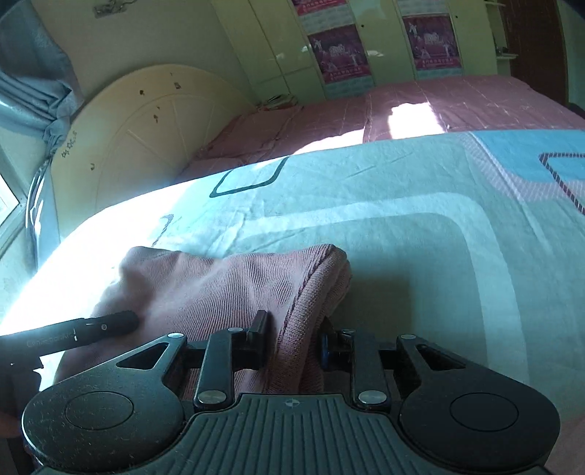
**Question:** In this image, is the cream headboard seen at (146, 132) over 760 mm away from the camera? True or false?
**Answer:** true

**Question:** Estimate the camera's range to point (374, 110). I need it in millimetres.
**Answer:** about 1054 mm

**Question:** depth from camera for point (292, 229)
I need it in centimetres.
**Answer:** about 23.8 cm

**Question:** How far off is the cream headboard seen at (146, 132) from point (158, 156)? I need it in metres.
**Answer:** about 0.139 m

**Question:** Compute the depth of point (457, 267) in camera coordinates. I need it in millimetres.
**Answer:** about 152 mm

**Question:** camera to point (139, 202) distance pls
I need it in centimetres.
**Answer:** about 47.4 cm

